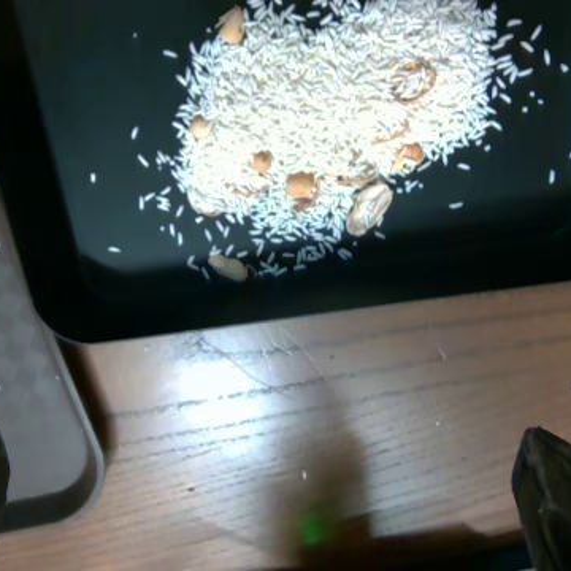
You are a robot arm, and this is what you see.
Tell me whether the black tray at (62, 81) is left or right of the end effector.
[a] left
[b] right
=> a
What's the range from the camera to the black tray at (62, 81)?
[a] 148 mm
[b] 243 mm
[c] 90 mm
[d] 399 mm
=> b
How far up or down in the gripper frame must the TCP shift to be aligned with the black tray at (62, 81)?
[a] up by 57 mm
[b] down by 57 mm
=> a
